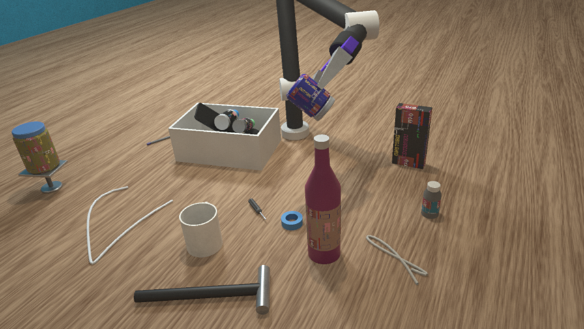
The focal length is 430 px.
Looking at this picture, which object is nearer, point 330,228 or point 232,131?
point 330,228

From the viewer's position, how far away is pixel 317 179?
86.3 centimetres

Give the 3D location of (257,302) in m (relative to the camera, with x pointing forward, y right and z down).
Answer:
(0.850, -0.068, 0.275)

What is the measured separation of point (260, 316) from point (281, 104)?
1045 mm

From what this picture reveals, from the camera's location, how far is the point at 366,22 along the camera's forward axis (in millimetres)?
1130

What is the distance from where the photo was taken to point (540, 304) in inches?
32.93

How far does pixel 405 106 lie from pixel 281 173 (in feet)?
1.345

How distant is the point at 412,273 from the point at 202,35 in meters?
2.291

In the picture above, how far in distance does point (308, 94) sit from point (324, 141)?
19.9 centimetres

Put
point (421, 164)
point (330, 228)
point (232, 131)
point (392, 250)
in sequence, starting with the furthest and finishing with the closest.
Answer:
1. point (232, 131)
2. point (421, 164)
3. point (392, 250)
4. point (330, 228)

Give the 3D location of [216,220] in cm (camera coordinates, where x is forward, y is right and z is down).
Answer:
(98.9, -17.4, 12.9)

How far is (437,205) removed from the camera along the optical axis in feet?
3.463

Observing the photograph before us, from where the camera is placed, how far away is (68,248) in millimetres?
1058

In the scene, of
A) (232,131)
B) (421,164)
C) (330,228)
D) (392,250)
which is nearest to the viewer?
(330,228)

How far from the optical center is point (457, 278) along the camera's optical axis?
0.905 metres

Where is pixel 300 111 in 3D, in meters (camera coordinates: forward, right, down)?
(1.443, 0.028, -0.179)

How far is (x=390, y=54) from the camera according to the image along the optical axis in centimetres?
221.3

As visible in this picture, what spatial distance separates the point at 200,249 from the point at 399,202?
0.532 meters

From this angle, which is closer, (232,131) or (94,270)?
(94,270)

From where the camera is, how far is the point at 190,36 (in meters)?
2.766

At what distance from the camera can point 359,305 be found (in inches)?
33.79

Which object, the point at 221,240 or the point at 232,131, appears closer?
the point at 221,240

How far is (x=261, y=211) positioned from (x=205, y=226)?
0.202m
